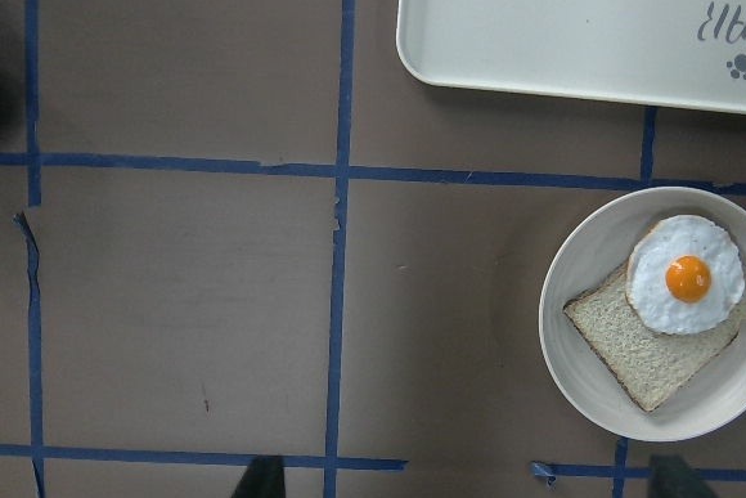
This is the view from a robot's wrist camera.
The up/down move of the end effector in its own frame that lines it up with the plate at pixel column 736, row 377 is 2.9 in down.
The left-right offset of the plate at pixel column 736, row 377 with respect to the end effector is 9.7 in to the right.
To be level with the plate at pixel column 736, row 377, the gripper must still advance 12.3 in.
